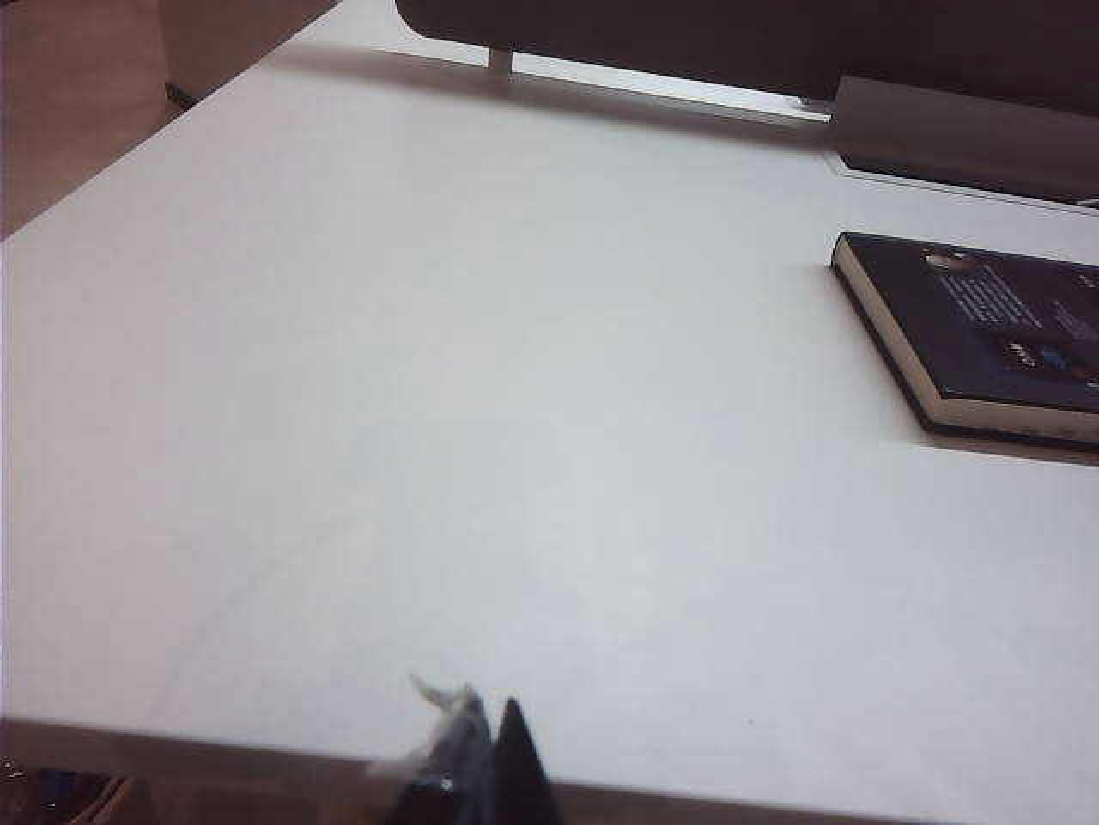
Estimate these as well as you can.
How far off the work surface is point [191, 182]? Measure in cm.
0.0
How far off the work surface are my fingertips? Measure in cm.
12.2
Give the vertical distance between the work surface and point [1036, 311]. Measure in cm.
2.4
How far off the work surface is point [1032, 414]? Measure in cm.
1.8
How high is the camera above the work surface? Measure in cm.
21.1
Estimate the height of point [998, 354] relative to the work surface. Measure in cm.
2.4
